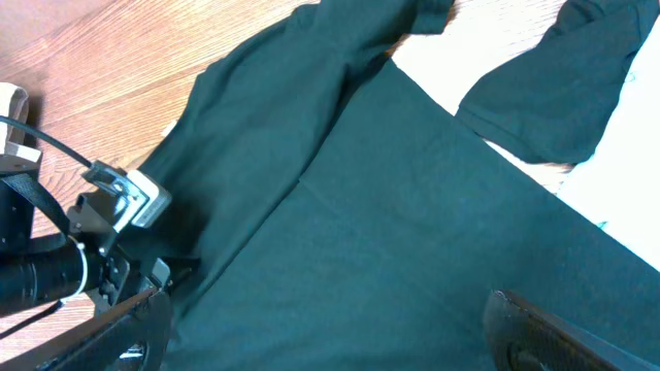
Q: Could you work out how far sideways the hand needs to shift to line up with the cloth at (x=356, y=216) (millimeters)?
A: 28 mm to the right, approximately.
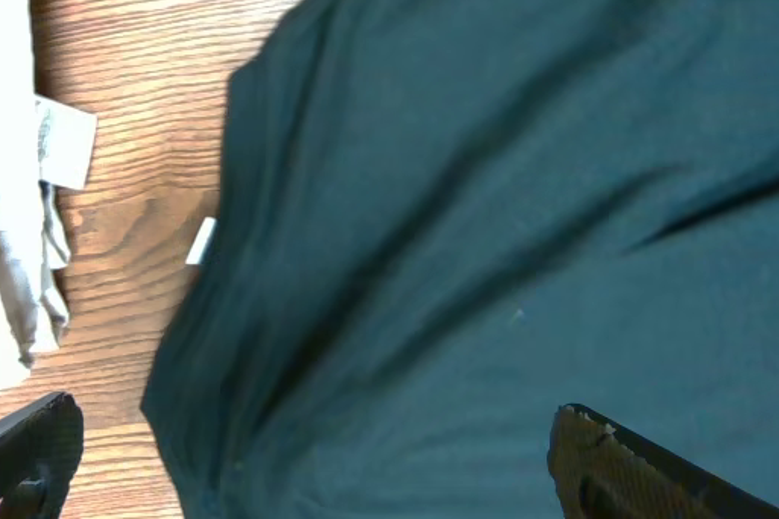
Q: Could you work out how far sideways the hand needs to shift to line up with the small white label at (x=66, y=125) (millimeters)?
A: 120 mm to the left, approximately.
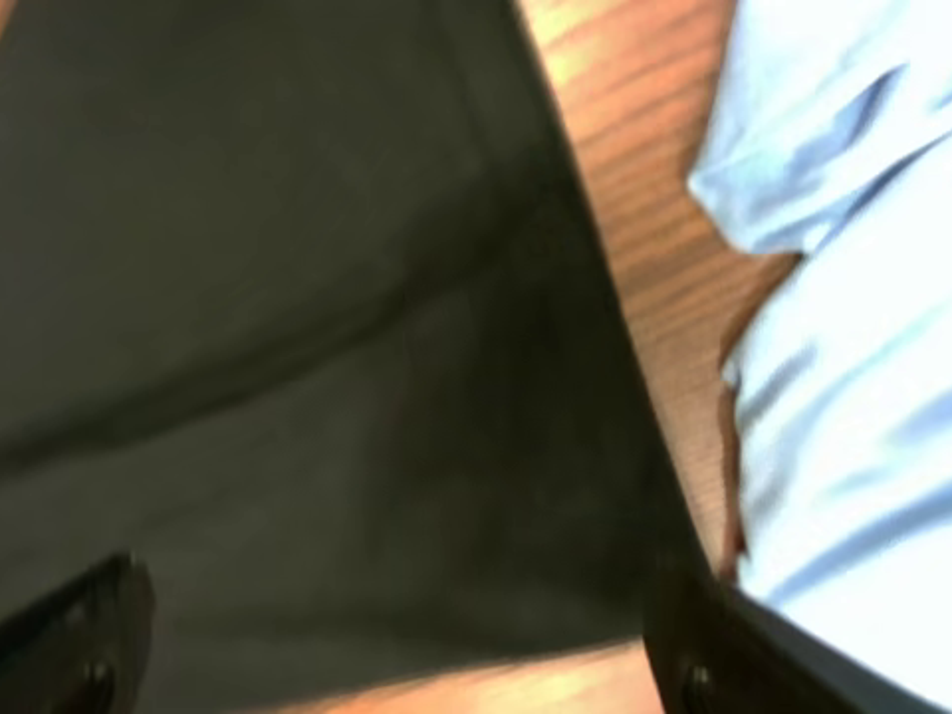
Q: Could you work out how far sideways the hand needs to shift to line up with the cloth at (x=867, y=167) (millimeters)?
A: 116 mm to the right, approximately.
